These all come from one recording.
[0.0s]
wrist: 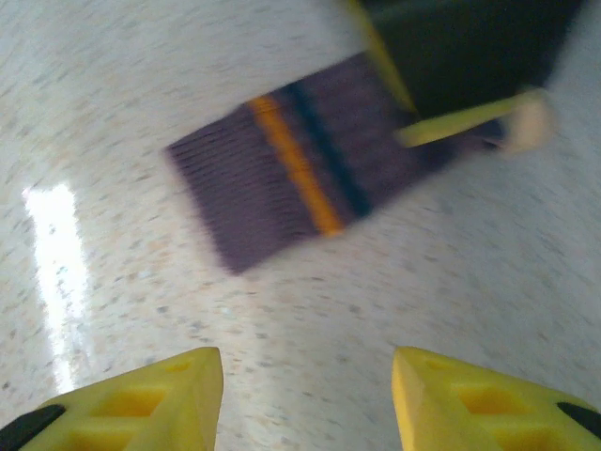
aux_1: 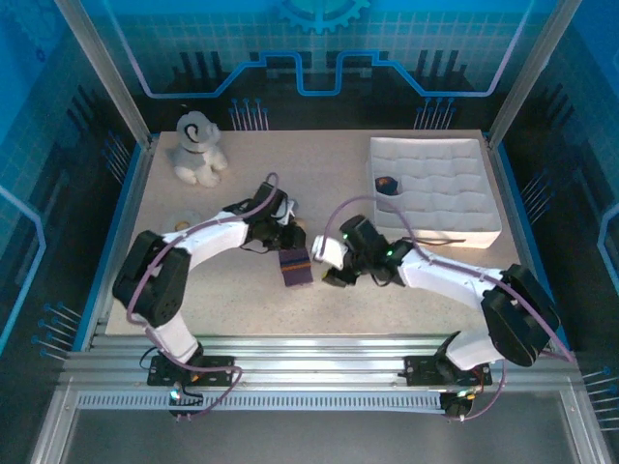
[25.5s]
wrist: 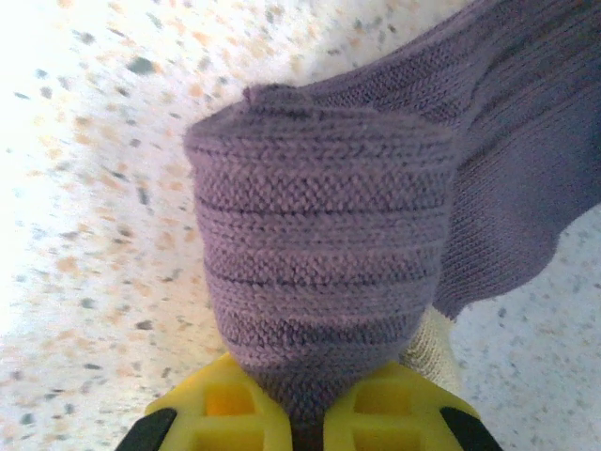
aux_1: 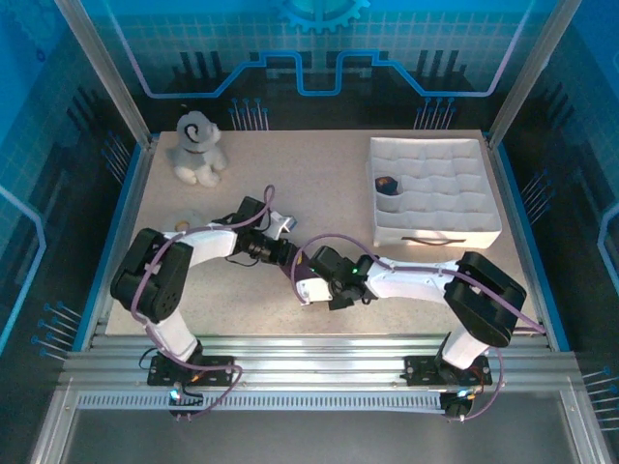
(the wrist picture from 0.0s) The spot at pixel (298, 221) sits 172 millimeters from the camera.
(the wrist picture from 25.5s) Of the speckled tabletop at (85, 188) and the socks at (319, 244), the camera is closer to the socks.
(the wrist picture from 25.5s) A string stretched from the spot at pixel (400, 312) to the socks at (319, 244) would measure 20 millimeters.
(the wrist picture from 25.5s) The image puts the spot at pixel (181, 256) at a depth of 92 millimeters.
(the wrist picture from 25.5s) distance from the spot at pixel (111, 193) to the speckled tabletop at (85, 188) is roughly 5 millimeters
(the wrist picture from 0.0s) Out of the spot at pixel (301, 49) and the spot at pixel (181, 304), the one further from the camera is the spot at pixel (301, 49).
